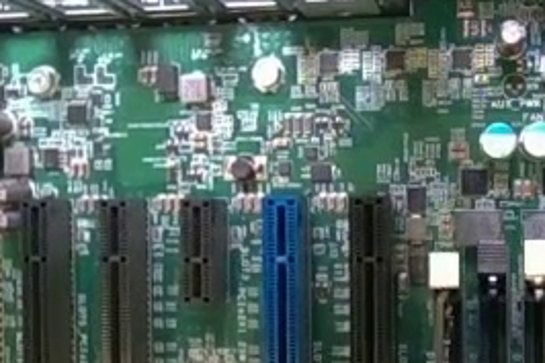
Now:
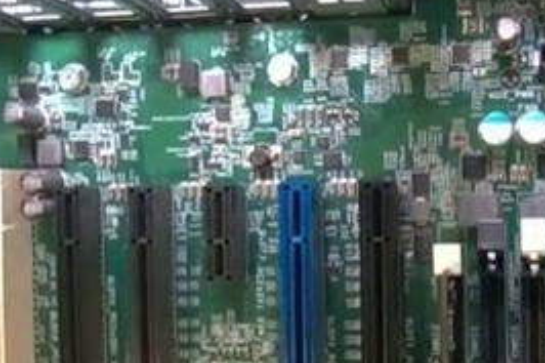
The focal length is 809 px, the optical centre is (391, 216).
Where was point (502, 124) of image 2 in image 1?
[506, 135]
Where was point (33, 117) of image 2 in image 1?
[0, 123]
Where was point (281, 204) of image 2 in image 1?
[265, 219]
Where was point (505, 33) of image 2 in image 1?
[509, 37]
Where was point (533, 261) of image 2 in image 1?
[538, 285]
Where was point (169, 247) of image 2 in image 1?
[144, 264]
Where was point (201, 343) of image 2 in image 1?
out of view
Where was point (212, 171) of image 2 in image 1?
[191, 183]
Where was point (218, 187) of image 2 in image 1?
[196, 201]
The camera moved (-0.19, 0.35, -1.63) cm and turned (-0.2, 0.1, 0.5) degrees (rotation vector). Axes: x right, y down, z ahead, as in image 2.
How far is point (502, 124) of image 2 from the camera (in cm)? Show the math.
Match in image 1: (506, 135)
Lens distortion: small
Corrected for the turn = (506, 135) rotated by (0.2, -0.1, -0.5) degrees = (504, 131)
Shift in y = 131 − 124 = 7 px, too small to triangulate
Estimated depth ≈ 19.7 cm
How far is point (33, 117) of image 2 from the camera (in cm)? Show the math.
Match in image 1: (0, 123)
Lens distortion: small
Corrected for the turn = (0, 123) rotated by (0.2, -0.1, -0.5) degrees = (-3, 123)
Shift in x = -3 − 33 = -36 px
Pixels from centre = -3 − 391 = -394 px
Depth = (focal length × move right − pixels from centre × move ahead) / shift = (809 × (-0.19) − (-394) × (-1.63)) / (-36) = (-153.71 − 642.22) / (-36) = -795.93 / (-36) = 22.1 cm
